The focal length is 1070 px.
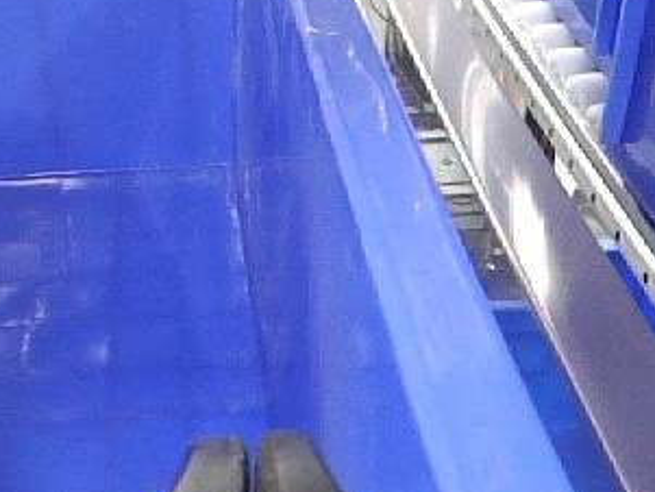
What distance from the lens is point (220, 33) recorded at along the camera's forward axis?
50.8cm

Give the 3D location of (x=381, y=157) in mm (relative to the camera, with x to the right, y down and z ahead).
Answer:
(11, -19, 229)

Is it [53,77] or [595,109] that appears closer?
[53,77]

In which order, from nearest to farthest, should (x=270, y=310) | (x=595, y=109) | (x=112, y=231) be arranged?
(x=270, y=310)
(x=112, y=231)
(x=595, y=109)

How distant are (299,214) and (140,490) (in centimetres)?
13.1

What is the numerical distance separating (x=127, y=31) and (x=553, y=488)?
39.6 cm

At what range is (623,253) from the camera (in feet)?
1.782

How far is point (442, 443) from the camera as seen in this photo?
0.157 m

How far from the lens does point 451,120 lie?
0.568m

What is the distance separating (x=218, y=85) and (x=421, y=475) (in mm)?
385

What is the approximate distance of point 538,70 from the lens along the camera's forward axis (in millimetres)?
689

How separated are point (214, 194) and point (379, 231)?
1.084 ft

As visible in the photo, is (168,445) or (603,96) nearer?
(168,445)

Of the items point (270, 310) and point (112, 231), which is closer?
point (270, 310)

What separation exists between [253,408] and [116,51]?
0.655 ft

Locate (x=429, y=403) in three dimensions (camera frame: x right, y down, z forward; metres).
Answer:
(0.015, 0.024, 0.164)

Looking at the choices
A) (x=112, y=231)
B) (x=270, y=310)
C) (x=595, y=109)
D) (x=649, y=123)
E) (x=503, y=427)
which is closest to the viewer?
(x=503, y=427)

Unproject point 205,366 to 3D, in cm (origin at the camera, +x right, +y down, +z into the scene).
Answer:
(-4.8, 4.8, 42.3)

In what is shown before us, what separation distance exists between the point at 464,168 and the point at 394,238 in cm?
34.1

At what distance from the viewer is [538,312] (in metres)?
0.426

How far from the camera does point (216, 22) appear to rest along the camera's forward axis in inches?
19.85

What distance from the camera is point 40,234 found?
1.634 ft

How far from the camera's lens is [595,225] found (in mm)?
578
